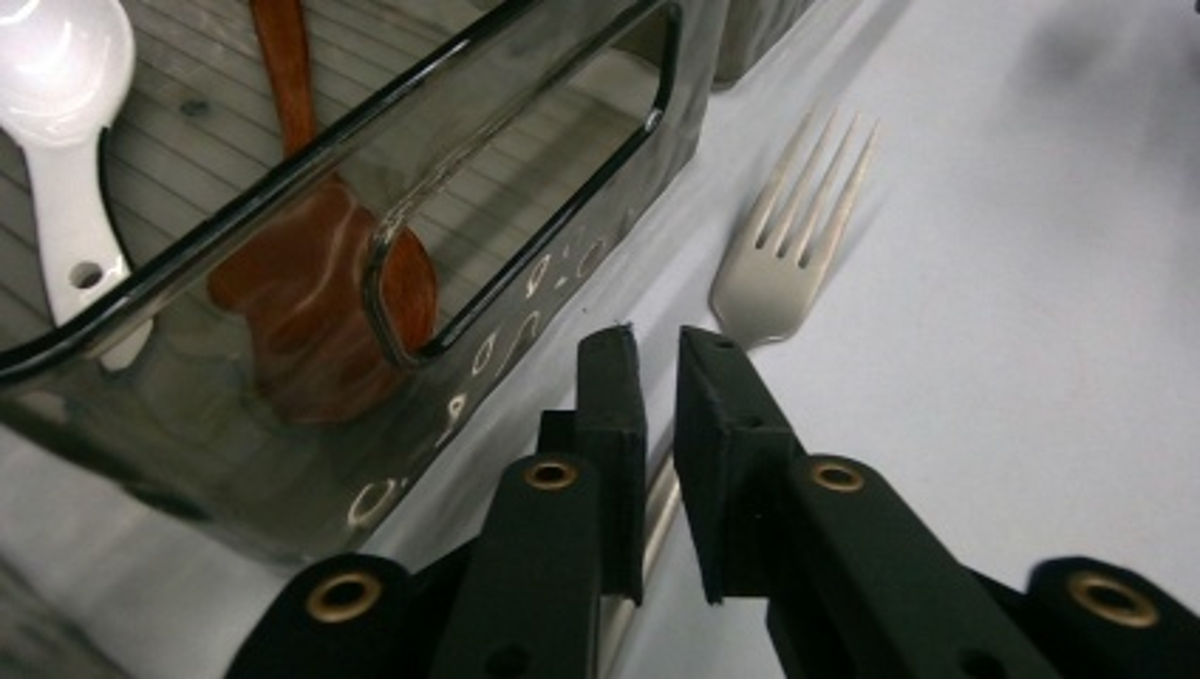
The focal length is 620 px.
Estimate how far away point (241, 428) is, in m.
0.071
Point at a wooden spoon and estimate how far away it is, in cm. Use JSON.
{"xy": [290, 278], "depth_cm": 6.6}
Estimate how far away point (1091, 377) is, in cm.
14.4
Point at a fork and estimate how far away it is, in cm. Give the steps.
Position in the image: (774, 273)
Edges: (753, 210), (836, 247)
Size in pixels = √((836 − 753)² + (247 − 210)²) = 91 px
Actual size ≈ 2.4 cm
Depth = focal length × actual size / size in pixels = 620 × 2.4 / 91 = 16.4 cm
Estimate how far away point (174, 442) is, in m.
0.065
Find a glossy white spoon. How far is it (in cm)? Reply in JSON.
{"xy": [63, 35], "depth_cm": 16.6}
